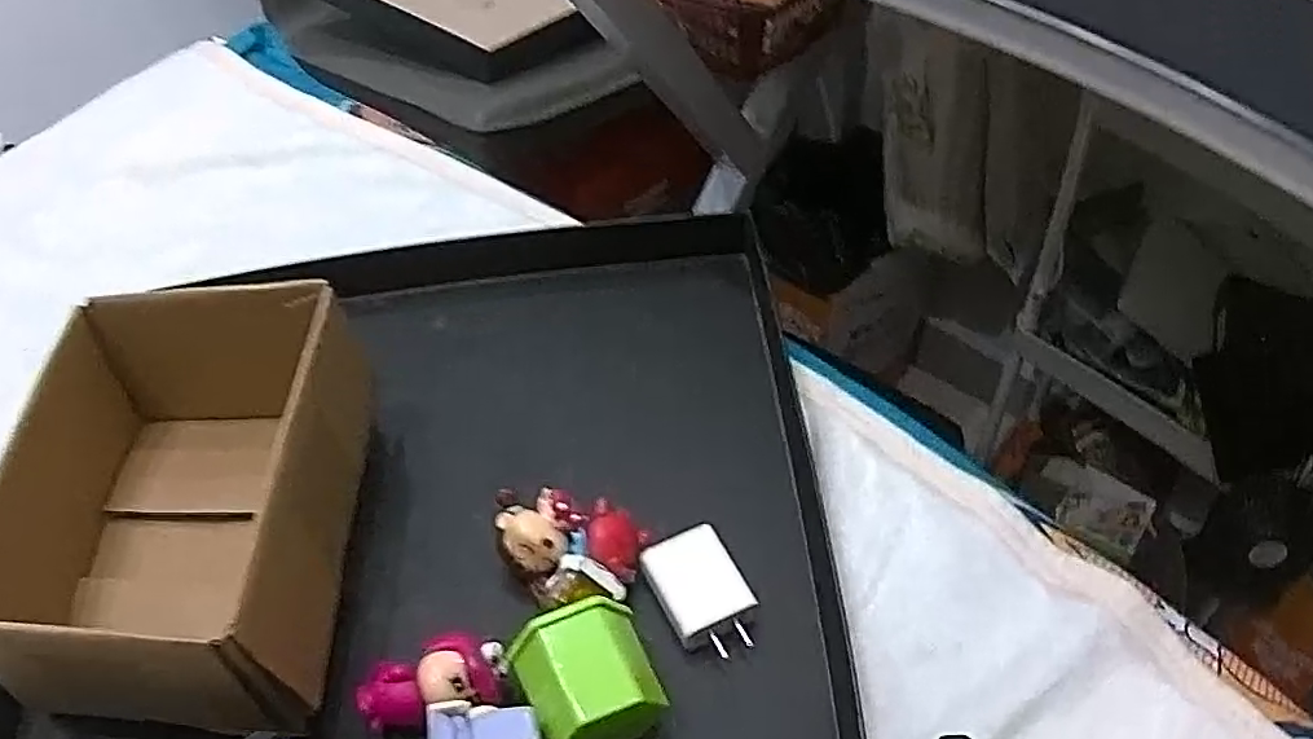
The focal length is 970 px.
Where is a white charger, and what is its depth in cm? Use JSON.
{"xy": [703, 601], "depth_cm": 41.5}
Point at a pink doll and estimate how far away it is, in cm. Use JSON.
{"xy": [436, 683], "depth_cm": 38.5}
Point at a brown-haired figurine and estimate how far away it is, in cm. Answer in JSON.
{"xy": [532, 540], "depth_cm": 42.5}
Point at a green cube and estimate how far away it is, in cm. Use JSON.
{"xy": [586, 669], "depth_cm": 37.0}
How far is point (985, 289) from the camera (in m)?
1.016
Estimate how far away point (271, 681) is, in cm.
36.0
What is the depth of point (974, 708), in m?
0.388
